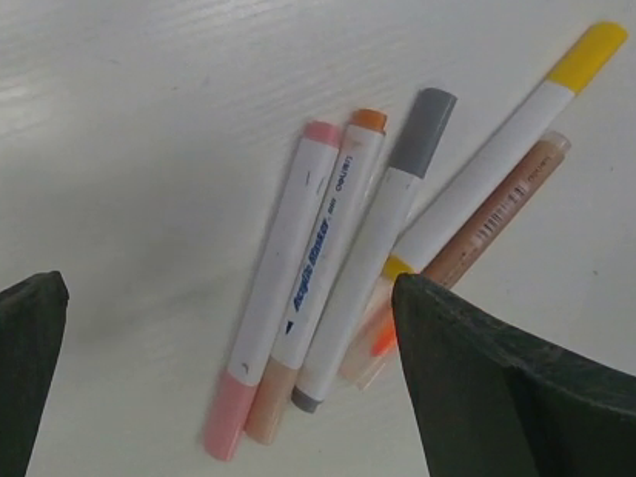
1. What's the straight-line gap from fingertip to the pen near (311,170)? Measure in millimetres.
66 mm
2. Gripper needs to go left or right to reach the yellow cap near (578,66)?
right
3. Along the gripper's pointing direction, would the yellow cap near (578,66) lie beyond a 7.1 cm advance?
yes
